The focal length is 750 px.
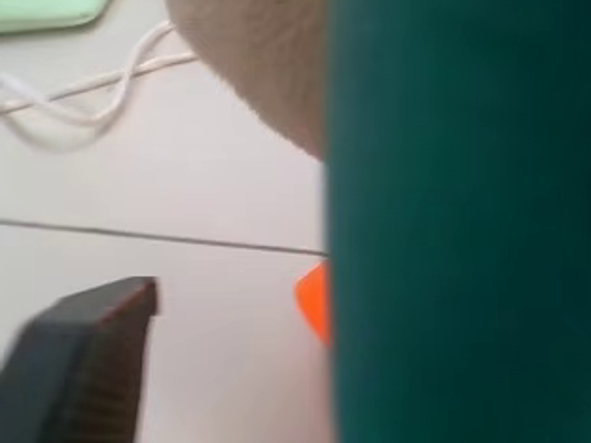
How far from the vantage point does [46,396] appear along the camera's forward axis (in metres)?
0.07

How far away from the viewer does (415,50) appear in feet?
0.21

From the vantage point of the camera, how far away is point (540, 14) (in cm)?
6.0

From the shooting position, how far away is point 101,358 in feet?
0.24

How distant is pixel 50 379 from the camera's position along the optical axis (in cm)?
7.0

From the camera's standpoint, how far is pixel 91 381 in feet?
0.23

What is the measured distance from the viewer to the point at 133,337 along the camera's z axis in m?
0.09
